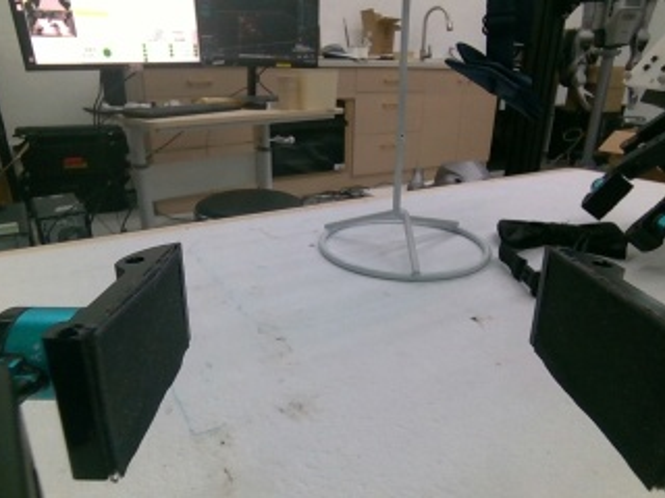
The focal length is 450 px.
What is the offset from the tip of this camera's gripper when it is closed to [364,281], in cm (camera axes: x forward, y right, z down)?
(20.0, 1.7, 1.5)

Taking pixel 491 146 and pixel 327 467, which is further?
pixel 491 146

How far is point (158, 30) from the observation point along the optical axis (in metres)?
1.559

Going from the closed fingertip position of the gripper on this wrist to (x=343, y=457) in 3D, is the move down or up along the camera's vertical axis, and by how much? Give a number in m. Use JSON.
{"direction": "down", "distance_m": 0.072}

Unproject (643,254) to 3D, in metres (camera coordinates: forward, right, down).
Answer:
(0.368, 0.249, 0.004)

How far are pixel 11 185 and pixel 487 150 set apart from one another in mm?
3200

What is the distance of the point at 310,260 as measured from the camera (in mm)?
346

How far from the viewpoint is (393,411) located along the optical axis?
0.194 meters

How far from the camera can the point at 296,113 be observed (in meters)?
1.610

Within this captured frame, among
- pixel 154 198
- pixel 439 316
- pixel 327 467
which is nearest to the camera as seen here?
pixel 327 467

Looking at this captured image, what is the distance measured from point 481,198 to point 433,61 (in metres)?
2.961

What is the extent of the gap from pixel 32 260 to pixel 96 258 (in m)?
0.048

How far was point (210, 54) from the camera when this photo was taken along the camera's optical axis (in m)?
1.766

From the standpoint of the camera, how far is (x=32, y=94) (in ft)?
8.101

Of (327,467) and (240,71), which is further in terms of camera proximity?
(240,71)

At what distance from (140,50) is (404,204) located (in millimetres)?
1428

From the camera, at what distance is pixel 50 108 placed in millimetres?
2533

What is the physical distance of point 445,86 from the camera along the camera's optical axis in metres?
3.200

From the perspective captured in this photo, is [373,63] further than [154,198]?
Yes

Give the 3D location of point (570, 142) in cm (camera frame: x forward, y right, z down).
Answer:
(353.8, 183.8, -82.8)

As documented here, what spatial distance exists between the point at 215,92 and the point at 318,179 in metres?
0.850

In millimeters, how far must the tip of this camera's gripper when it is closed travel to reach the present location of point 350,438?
95

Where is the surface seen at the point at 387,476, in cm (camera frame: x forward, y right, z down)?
(16.3, 2.0, 8.2)

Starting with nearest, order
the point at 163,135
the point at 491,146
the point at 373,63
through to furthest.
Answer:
the point at 163,135 → the point at 373,63 → the point at 491,146

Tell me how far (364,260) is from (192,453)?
0.679 ft

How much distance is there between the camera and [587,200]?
1.327 ft

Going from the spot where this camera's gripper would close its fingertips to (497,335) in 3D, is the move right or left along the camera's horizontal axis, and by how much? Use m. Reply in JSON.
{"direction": "right", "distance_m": 0.086}
